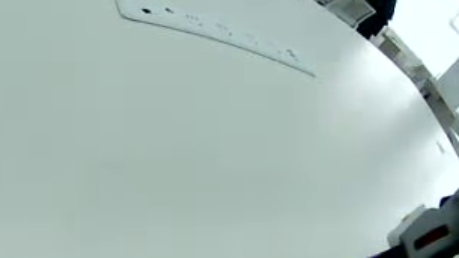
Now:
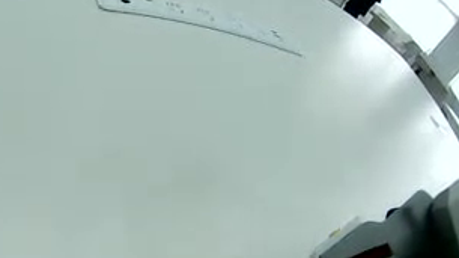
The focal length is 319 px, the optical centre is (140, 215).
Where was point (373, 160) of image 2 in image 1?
[381, 183]
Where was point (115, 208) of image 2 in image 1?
[126, 217]
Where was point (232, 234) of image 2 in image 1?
[241, 249]
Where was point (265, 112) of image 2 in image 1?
[278, 129]
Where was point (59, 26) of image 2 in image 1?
[78, 31]
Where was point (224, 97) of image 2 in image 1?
[239, 112]
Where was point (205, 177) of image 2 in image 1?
[217, 191]
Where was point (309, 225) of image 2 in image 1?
[316, 244]
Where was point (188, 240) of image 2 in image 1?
[198, 253]
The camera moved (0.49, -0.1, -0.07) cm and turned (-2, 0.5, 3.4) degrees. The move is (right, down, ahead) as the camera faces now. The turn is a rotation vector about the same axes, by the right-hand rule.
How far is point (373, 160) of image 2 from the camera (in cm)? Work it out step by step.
Same point in image 1: (381, 183)
Lens distortion: too large to triangulate
Depth ≈ 32.2 cm
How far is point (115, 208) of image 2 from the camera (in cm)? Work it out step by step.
Same point in image 1: (126, 217)
Lens distortion: small
Corrected for the turn = (126, 217) rotated by (2, -0.5, -3.4) degrees = (123, 207)
Parallax in x = 123 − 115 = 8 px, too small to triangulate
Depth ≈ 17.4 cm
